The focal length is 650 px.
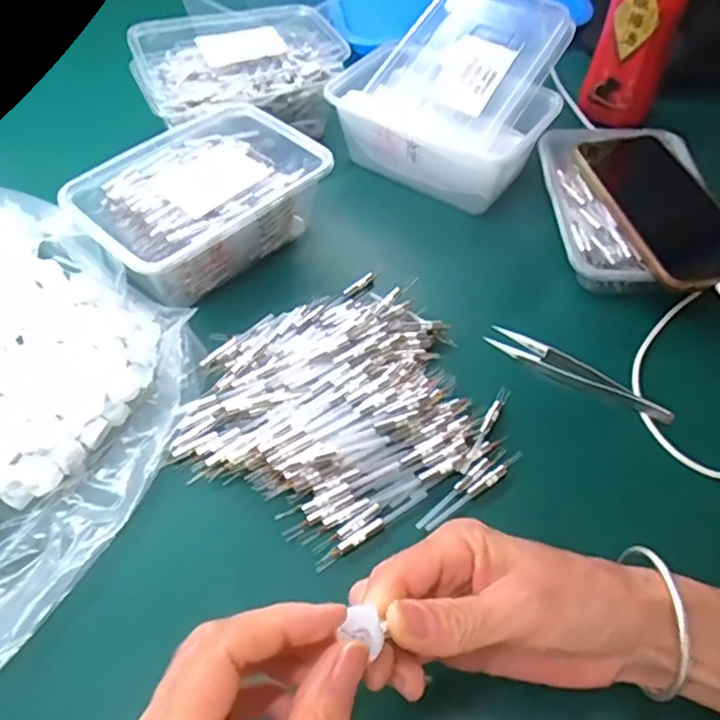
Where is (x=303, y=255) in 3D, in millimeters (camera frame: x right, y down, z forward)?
(-47, -86, 534)

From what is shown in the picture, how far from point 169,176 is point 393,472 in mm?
273

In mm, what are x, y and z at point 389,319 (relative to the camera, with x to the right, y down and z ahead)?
(20, -28, 439)

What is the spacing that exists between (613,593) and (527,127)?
1.328 ft

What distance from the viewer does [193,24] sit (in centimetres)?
58.9

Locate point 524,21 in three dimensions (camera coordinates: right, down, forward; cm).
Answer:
(14.3, -29.4, 56.3)

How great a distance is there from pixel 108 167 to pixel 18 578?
0.292 metres

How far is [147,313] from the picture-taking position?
0.455 metres

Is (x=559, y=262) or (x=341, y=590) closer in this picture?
(x=341, y=590)

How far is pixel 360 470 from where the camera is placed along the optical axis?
14.78 inches

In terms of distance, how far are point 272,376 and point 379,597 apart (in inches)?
7.39

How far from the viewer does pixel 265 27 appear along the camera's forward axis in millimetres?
583

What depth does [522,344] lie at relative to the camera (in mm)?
444

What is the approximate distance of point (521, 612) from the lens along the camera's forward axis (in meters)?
0.247

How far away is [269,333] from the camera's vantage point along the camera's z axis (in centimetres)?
43.4

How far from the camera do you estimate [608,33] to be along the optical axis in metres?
0.567

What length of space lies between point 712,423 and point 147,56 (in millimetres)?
525

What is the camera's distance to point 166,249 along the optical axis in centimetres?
42.9

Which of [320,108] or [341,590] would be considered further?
[320,108]

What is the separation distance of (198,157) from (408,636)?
38.2 cm

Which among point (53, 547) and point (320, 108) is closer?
point (53, 547)

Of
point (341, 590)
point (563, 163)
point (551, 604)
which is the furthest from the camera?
point (563, 163)

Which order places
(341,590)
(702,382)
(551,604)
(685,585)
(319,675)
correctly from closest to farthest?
(319,675) < (551,604) < (685,585) < (341,590) < (702,382)
